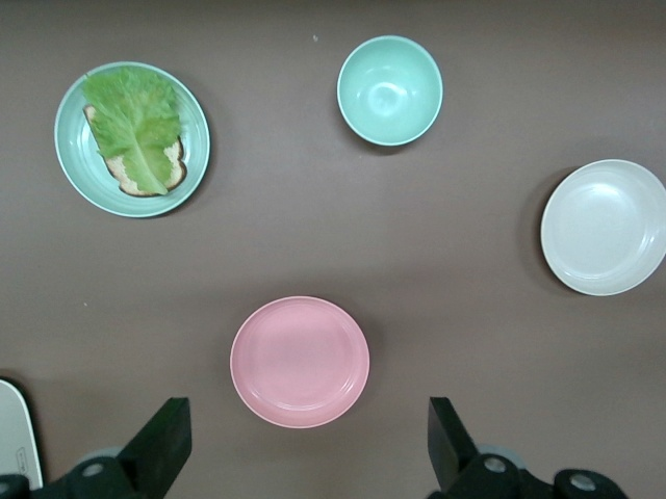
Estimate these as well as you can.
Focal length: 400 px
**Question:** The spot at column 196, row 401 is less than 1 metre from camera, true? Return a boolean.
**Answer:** True

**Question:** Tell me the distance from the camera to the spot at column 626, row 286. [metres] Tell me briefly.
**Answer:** Roughly 0.587 metres.

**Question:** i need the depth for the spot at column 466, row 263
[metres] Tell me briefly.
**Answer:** 0.592 metres, roughly.

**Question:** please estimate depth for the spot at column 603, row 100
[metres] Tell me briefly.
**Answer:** Depth: 0.572 metres.

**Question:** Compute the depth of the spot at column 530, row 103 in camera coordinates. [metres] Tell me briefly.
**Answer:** That's 0.568 metres.

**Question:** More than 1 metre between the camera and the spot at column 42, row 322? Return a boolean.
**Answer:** False

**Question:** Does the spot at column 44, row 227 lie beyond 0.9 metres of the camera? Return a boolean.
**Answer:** False

